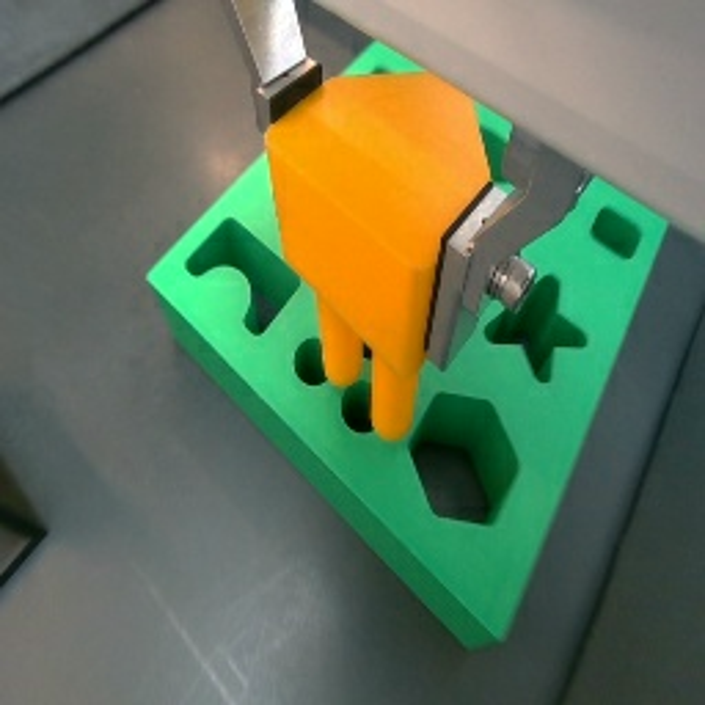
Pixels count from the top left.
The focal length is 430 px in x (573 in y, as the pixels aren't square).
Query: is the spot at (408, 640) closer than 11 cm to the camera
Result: no
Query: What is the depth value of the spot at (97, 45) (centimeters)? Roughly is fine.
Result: About 42 cm.
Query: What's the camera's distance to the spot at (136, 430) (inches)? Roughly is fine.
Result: Approximately 10 in.
